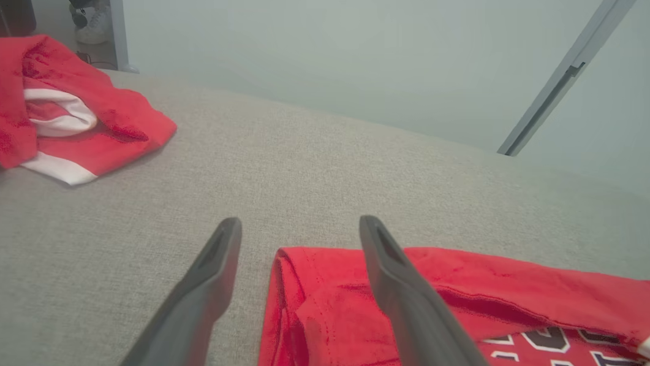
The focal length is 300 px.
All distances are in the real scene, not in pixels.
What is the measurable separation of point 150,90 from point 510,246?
43.0 cm

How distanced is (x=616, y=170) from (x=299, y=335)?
3.842ft

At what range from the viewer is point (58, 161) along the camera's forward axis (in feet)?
0.686

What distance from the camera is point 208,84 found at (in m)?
0.728

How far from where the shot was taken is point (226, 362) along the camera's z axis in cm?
15.0

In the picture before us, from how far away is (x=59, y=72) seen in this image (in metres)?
0.236

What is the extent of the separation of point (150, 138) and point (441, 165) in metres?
0.323

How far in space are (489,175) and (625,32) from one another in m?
0.616

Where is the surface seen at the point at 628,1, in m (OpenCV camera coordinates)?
(0.633, -0.380, 0.642)

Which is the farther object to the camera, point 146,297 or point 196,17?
point 196,17

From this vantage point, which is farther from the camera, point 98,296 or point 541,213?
point 541,213

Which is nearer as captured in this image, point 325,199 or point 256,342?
point 256,342

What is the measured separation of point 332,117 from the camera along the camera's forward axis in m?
0.434

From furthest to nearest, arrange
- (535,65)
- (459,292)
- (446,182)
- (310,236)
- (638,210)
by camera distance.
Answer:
(535,65)
(638,210)
(446,182)
(310,236)
(459,292)

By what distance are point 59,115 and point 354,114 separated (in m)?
0.642

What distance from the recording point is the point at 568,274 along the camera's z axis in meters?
0.247

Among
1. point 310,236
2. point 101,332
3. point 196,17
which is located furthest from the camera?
point 196,17

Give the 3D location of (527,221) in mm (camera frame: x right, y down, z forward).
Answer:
(216, 42, 328)

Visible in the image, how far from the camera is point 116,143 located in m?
0.241

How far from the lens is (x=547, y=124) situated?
813 millimetres

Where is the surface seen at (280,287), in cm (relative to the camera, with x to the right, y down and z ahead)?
(-2.8, 6.6, 18.3)

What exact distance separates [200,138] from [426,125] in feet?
2.136

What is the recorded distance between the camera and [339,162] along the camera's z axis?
0.323 meters
